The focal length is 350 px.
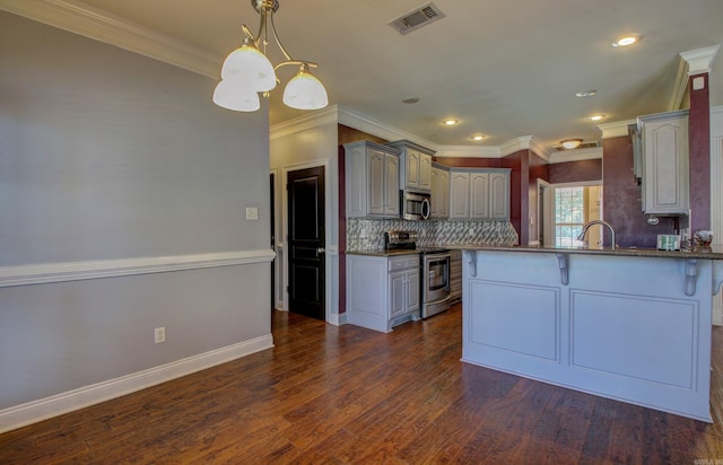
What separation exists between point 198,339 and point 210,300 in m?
0.34

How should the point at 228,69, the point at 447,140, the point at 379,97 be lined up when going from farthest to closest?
the point at 447,140, the point at 379,97, the point at 228,69

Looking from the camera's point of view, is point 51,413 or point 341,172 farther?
point 341,172

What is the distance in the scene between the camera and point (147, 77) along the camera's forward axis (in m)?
2.77

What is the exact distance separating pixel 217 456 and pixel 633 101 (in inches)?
215

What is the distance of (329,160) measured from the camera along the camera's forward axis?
4504 mm

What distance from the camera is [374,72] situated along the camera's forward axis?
341 cm

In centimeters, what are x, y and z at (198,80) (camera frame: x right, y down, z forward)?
(-146, -135, 308)

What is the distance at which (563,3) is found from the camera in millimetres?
2379

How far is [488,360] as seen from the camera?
312cm

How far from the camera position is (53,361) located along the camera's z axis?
2.33 meters

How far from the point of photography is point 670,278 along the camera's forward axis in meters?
2.39

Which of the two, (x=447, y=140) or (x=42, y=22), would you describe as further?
(x=447, y=140)

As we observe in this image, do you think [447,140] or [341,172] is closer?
[341,172]

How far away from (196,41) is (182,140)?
818 mm

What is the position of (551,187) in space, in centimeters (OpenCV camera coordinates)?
(387, -91, 704)

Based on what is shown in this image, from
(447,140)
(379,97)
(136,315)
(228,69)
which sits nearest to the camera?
(228,69)

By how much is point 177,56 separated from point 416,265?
3.48m

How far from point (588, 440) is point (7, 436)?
138 inches

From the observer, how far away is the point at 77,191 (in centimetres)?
243

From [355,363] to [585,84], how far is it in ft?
12.4

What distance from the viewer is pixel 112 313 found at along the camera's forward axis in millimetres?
2580

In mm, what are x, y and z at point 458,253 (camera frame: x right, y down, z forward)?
(1617, 350, 5789)
